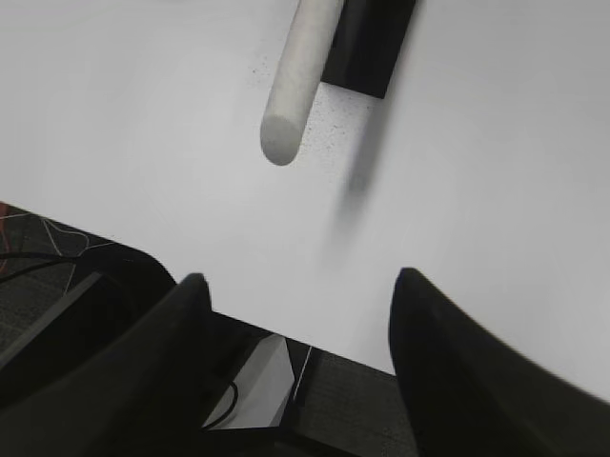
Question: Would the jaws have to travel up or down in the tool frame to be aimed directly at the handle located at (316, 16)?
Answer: up

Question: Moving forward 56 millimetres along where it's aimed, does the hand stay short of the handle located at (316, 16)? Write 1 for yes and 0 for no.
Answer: 1

